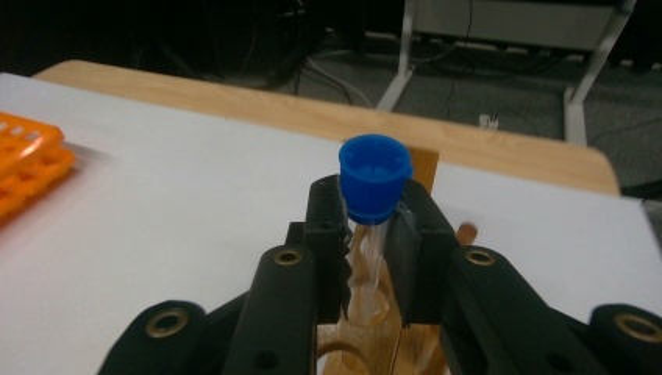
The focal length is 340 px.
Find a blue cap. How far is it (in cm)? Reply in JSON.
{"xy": [375, 163], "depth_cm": 7.1}
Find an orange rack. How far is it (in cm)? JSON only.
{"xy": [35, 160], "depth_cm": 29.5}
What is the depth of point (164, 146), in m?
0.36
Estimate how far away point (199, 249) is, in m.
0.26
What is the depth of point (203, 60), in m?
1.52
